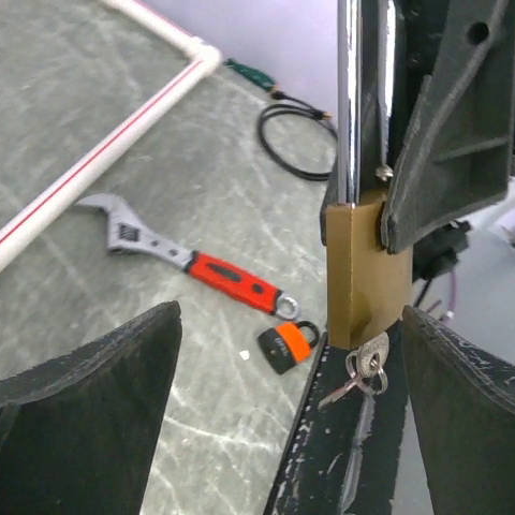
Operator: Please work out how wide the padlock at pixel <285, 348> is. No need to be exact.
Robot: 43 mm.
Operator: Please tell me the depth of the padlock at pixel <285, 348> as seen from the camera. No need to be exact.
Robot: 472 mm.
